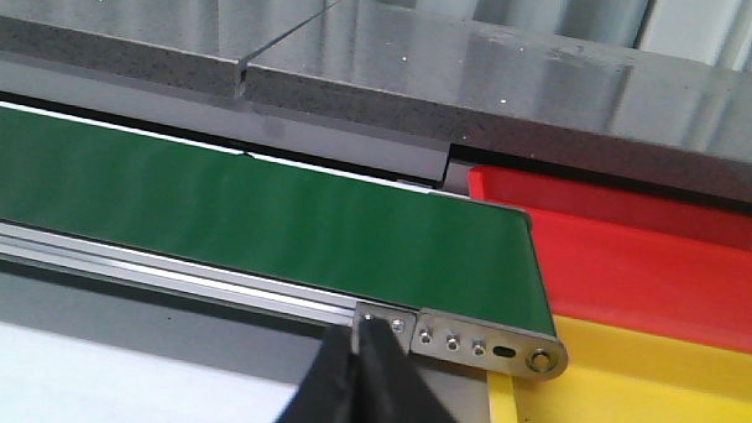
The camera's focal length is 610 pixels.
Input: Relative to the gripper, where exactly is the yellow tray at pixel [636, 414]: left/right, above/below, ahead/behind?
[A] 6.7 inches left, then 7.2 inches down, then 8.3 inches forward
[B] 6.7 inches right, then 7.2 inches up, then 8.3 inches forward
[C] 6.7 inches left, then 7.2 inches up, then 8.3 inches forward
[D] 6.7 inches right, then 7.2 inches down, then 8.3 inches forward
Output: [D]
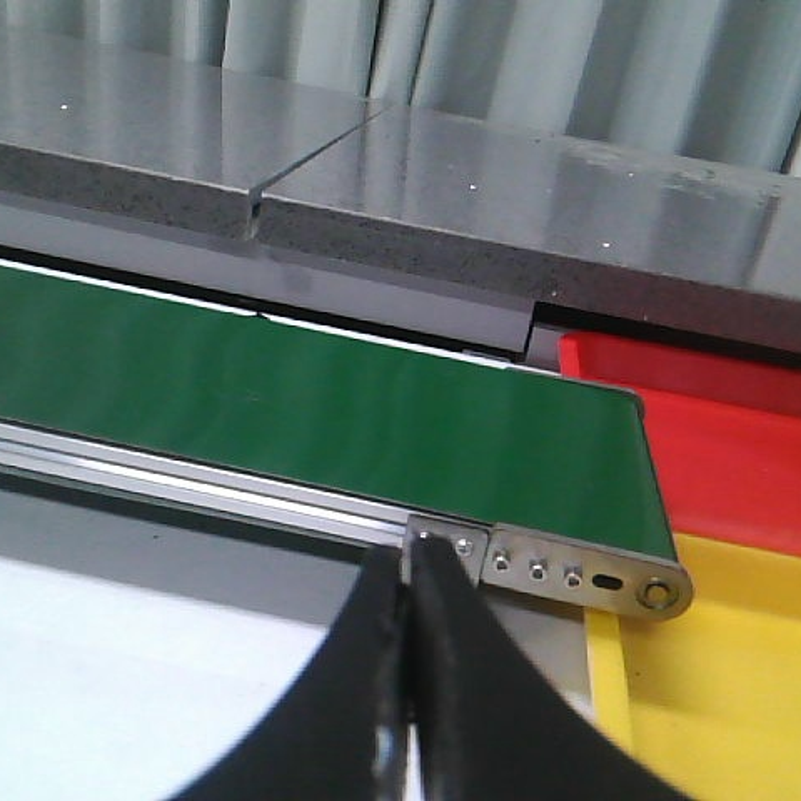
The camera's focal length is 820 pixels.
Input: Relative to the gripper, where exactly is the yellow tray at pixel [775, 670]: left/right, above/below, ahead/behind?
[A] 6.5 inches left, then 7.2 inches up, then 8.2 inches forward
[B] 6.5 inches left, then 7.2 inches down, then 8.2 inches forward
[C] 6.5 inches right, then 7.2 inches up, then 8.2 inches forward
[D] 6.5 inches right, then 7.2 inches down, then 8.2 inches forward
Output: [D]
